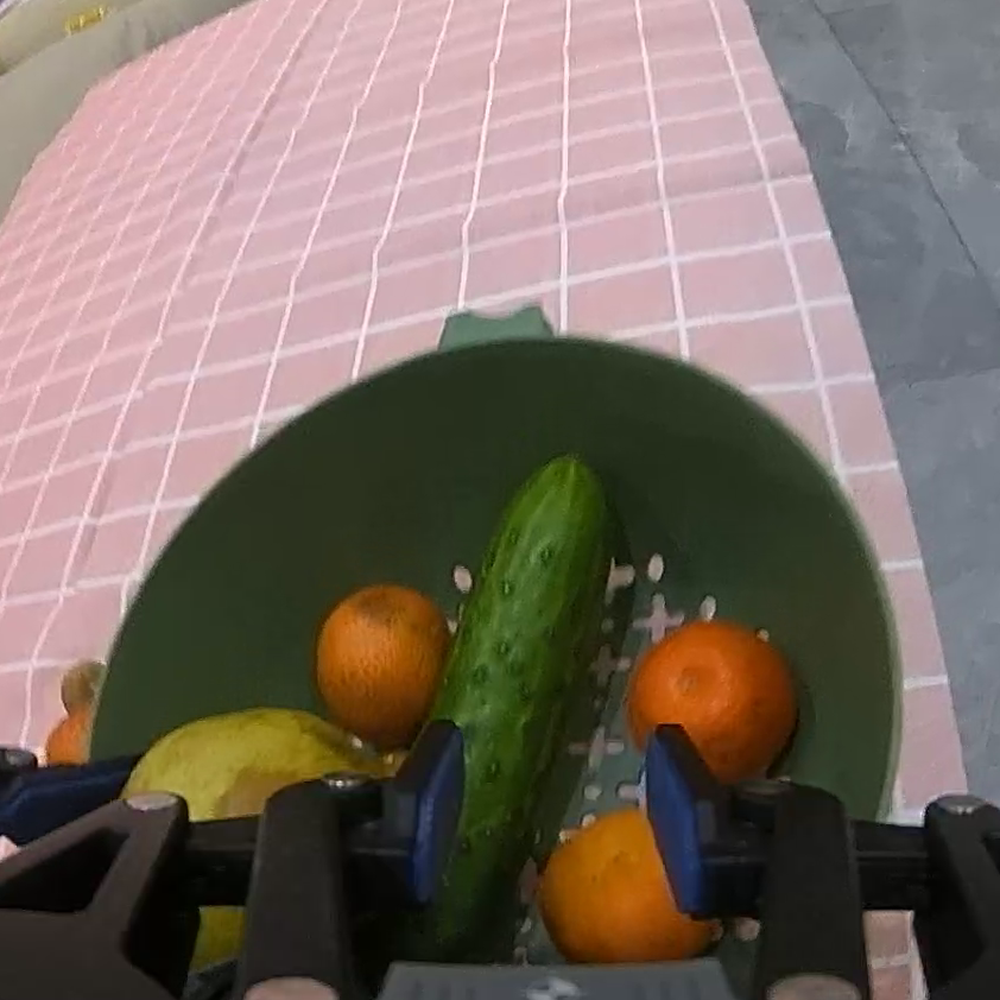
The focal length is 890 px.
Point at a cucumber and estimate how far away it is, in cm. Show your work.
Location: (531, 615)
Edge pixels: (439, 691), (563, 723)
Apparent size = sqrt((563 - 439)^2 + (723 - 691)^2) = 128 px
Physical size: about 3.3 cm
Depth = focal length * physical size / apparent size = 890 * 3.3 / 128 = 22.9 cm
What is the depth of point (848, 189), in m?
0.942
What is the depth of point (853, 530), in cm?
17.3
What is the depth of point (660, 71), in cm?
44.2
